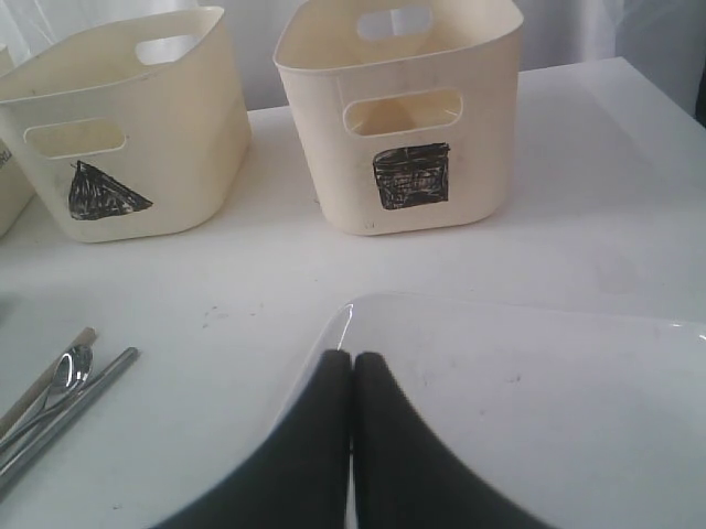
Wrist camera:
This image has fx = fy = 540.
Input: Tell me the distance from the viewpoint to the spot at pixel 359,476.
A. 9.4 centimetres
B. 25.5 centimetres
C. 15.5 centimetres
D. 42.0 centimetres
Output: A
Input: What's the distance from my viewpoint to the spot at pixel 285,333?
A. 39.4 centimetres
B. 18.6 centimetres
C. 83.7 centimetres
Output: A
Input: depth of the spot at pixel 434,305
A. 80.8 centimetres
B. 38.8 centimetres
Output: B
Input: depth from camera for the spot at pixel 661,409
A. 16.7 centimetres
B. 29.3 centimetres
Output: B
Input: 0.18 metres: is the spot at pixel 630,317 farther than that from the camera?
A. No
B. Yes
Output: B
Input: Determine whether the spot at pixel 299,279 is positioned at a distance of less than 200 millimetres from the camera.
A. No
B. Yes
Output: A
